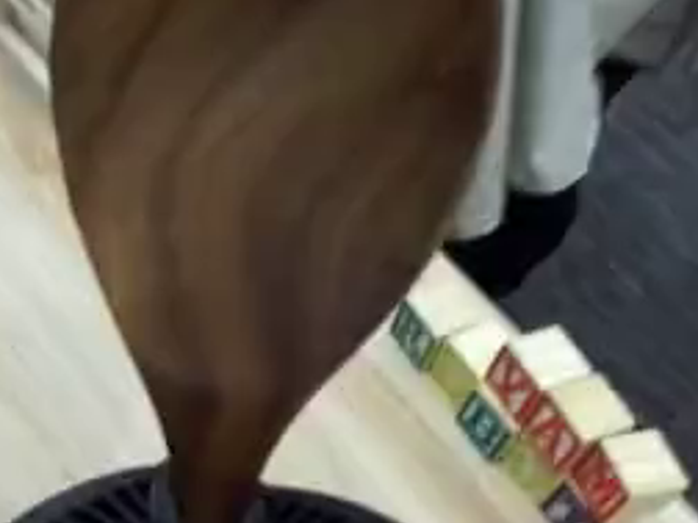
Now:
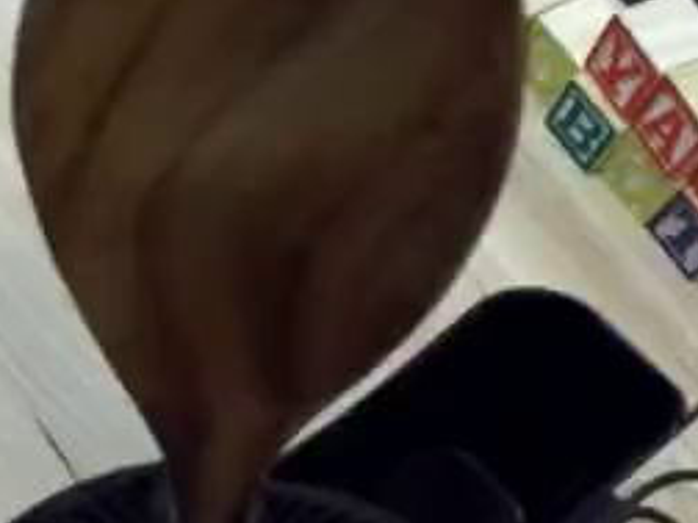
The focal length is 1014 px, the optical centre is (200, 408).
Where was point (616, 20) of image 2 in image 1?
[506, 348]
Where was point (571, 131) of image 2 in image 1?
[477, 428]
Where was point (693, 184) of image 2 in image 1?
[574, 477]
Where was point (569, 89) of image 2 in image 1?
[472, 397]
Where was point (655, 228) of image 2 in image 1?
[546, 510]
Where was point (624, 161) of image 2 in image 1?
[519, 455]
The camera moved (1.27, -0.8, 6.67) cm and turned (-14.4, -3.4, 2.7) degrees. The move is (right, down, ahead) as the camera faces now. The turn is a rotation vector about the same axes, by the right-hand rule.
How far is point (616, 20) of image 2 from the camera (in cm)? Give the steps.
In image 1: (506, 348)
Lens distortion: small
Without the rotation = (506, 348) rotated by (14.4, 3.4, -2.7) degrees = (581, 61)
Parallax in y = 61 − 20 = 41 px
Pixels from centre = 61 − 408 = -347 px
Depth = (focal length × move down − pixels from centre × move ahead) / parallax = (1014 × (-0.8) − (-347) × 6.67) / 41 = (-811.2 − (-2314.49)) / 41 = 1503.29 / 41 = 36.7 cm
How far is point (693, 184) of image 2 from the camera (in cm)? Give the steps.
In image 1: (574, 477)
Lens distortion: small
Without the rotation = (574, 477) rotated by (14.4, 3.4, -2.7) degrees = (648, 198)
Parallax in x = 648 − 693 = -45 px
Pixels from centre = 648 − 200 = 448 px
Depth = (focal length × move right − pixels from centre × move ahead) / parallax = (1014 × 1.27 − 448 × 6.67) / (-45) = (1287.78 − 2988.16) / (-45) = -1700.38 / (-45) = 37.8 cm
